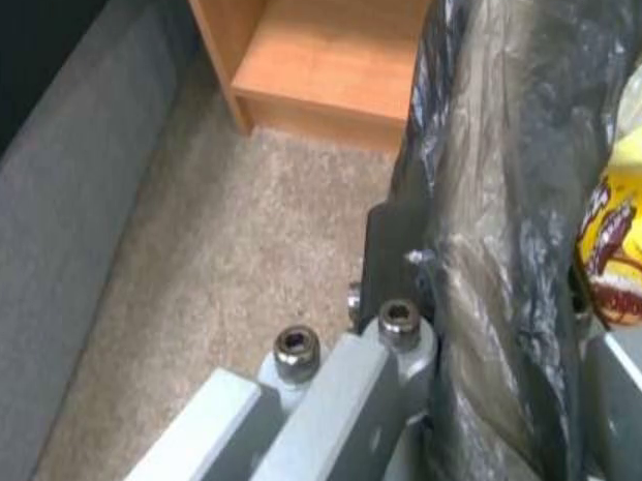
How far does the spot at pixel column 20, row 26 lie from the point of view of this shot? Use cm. The depth is 42.1cm.
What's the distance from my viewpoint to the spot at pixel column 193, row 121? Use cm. It's about 65.7cm away.
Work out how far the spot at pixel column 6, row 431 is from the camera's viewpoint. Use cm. The camera is 48.5cm from the spot at pixel column 6, row 431.
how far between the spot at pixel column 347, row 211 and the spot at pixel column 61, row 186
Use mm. 283mm or so.
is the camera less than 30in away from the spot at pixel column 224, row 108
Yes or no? yes
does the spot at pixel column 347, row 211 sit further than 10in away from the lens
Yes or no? yes
